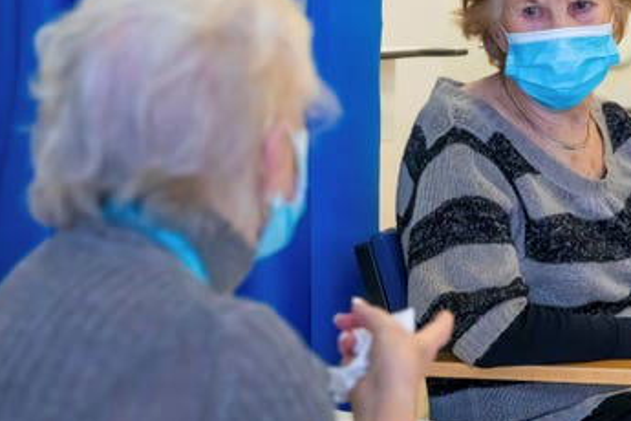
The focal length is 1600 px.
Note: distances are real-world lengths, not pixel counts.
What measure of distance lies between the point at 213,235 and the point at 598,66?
152 cm

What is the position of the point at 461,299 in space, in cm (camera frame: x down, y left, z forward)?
(13, -22, 242)

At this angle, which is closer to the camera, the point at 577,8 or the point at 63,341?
the point at 63,341

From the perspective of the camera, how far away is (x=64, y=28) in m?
1.22

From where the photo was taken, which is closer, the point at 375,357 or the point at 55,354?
the point at 55,354

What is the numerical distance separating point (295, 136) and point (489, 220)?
1.24 m

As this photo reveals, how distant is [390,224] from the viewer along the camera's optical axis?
3.79 m

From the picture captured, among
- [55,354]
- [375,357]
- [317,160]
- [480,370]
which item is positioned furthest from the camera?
[317,160]

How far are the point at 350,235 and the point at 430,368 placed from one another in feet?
1.74

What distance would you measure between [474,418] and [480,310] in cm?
21

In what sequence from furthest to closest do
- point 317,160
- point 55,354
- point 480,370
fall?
1. point 317,160
2. point 480,370
3. point 55,354

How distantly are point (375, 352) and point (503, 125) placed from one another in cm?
123

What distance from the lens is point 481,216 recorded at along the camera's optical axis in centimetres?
244

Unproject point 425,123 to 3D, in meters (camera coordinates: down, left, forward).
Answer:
(-0.14, -0.18, 2.57)

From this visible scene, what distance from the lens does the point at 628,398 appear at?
251cm

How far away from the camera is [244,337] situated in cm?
113

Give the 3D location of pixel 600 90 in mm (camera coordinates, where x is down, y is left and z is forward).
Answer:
(-487, -1158, 6467)

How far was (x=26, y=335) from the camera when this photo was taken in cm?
114

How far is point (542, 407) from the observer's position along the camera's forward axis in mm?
2483

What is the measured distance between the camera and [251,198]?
1.21 m

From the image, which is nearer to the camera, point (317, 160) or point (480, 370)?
point (480, 370)

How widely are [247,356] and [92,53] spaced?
0.82 ft

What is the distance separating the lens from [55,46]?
1.22 m
